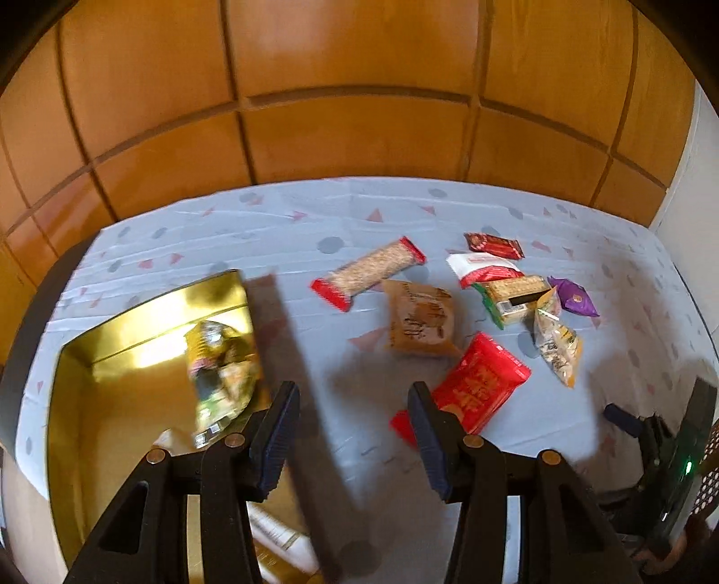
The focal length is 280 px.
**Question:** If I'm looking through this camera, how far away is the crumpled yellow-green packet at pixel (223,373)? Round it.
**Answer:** ~0.20 m

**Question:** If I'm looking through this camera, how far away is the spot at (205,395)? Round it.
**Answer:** ~0.18 m

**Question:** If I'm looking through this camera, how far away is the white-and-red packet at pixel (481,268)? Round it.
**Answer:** ~0.27 m

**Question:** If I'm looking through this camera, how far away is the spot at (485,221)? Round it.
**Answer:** ~0.35 m

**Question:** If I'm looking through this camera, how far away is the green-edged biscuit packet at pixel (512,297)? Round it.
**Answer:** ~0.25 m

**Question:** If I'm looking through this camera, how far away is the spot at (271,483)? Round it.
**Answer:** ~0.07 m

